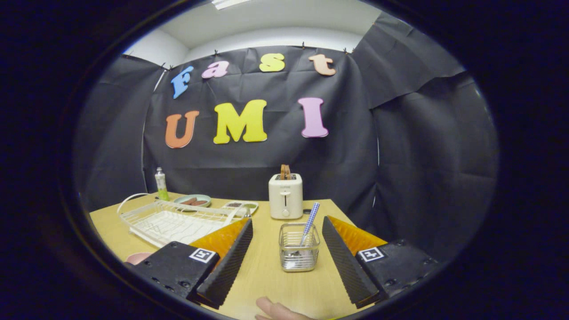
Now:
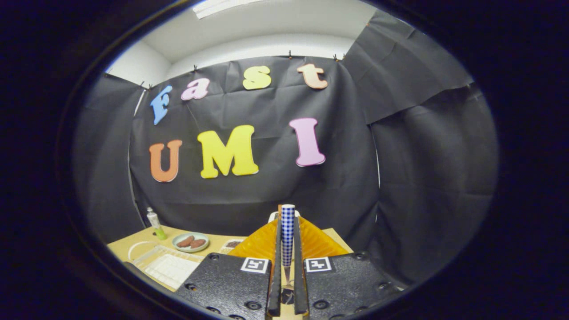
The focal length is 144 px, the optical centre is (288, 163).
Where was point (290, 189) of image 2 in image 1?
[294, 156]
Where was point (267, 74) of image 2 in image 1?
[282, 60]
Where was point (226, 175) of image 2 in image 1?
[236, 141]
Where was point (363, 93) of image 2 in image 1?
[368, 81]
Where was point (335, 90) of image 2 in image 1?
[342, 77]
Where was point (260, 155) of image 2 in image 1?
[270, 126]
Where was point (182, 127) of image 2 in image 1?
[200, 100]
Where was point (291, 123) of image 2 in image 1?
[300, 101]
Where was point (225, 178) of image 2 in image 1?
[235, 144]
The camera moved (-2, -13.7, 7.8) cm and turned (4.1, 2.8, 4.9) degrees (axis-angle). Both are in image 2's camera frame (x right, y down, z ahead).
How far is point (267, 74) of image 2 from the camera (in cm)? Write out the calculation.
In image 1: (282, 60)
Lens distortion: too large to triangulate
Estimated depth ≈ 81.3 cm
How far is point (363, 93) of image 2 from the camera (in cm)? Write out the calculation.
In image 1: (368, 81)
Lens distortion: too large to triangulate
Estimated depth ≈ 75.9 cm
